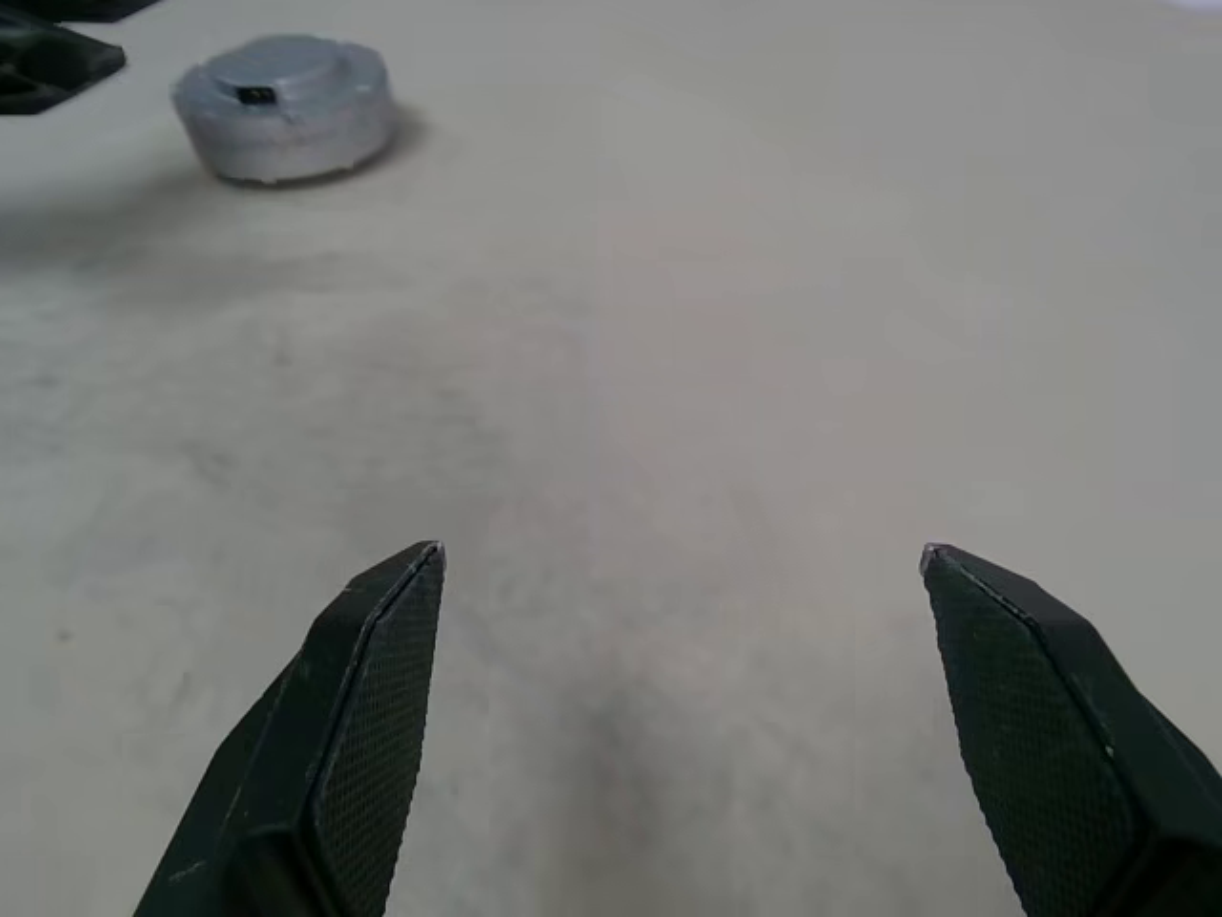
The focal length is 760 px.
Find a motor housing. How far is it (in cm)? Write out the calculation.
Position in the image: (289, 106)
Endpoints: (185, 129), (389, 86)
Span in the image = √((389 − 185)² + (129 − 86)²) = 208 px
Physical span ≈ 8.4 cm
Depth = focal length × physical span / span in the image = 760 × 8.4 / 208 = 30.7 cm
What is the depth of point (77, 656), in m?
0.167
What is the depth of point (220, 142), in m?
0.305
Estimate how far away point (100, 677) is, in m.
0.163
